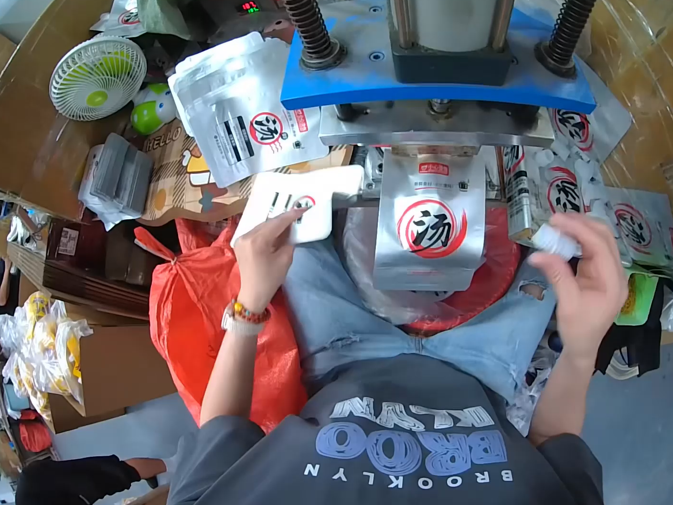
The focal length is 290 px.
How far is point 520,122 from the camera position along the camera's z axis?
22.1 centimetres

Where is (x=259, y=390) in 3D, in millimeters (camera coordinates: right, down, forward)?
(-138, 243, 463)

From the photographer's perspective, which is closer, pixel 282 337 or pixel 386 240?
pixel 386 240

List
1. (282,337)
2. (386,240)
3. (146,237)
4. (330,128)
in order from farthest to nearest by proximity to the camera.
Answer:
(282,337) → (146,237) → (386,240) → (330,128)

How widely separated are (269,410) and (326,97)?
1.579 feet

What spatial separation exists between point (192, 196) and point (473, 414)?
0.55 metres

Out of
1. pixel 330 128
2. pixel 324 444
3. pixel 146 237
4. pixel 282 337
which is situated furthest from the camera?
pixel 282 337

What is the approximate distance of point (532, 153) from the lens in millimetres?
329

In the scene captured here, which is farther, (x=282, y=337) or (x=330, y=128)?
(x=282, y=337)

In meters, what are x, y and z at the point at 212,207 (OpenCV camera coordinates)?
(-0.217, -0.079, 0.475)

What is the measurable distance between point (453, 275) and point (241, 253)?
262 millimetres

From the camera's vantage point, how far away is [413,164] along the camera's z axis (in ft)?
1.10

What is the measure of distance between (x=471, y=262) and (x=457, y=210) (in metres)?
0.07

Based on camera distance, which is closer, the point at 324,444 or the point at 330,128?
the point at 324,444

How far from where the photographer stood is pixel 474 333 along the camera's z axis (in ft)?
1.56

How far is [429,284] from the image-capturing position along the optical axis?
0.37 meters

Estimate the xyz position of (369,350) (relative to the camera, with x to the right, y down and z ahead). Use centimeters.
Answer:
(5.7, 17.1, 49.0)

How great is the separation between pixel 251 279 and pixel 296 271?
8.02 inches

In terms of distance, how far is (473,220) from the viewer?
31.7 centimetres

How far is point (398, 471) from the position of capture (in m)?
0.19

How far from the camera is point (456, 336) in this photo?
49.1cm

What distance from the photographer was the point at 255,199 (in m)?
0.44

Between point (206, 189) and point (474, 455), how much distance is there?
54.1cm
